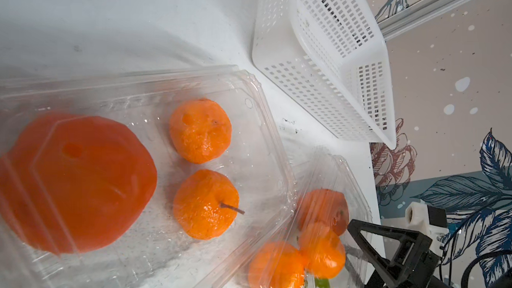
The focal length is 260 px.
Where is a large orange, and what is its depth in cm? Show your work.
Location: (207, 190)
Opposite edges: (185, 180), (226, 229)
Size in pixels = sqrt((226 - 185)^2 + (229 - 180)^2) = 64 px
Actual size: about 5.5 cm
Distance from the camera = focal length * actual size / size in pixels = 260 * 5.5 / 64 = 22.3 cm
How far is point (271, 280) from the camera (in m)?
0.273
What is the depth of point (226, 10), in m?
0.345
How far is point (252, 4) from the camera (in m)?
0.392
